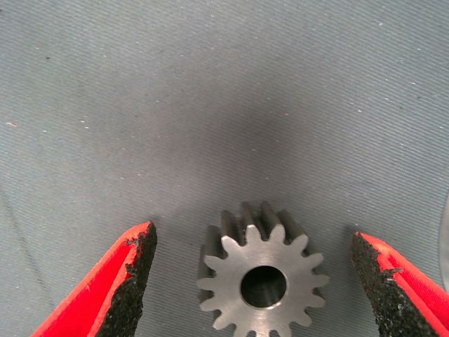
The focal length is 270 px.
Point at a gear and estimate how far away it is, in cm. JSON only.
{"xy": [262, 280], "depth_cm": 9.3}
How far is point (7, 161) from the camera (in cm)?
9.5
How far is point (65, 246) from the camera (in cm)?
10.2
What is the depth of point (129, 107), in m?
0.094
